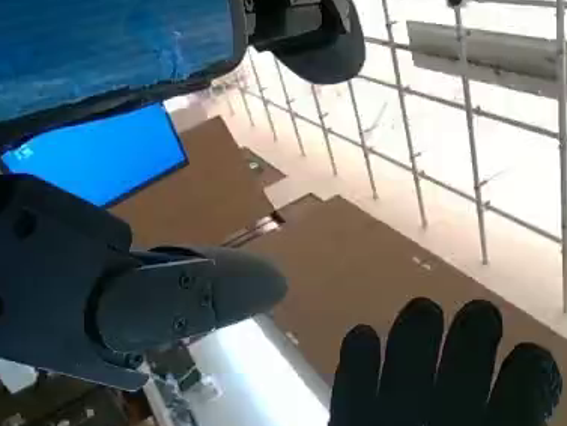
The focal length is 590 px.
[INFO] depth gap the spot at pixel (250,127) vs the spot at pixel (212,164) (feet): 5
[INFO] the spot at pixel (312,231) depth from viewpoint (feet): 13
[INFO] distance camera to the spot at pixel (137,149) (feet): 4
[INFO] distance the spot at pixel (427,54) to the spot at pixel (212,164) (feet): 5
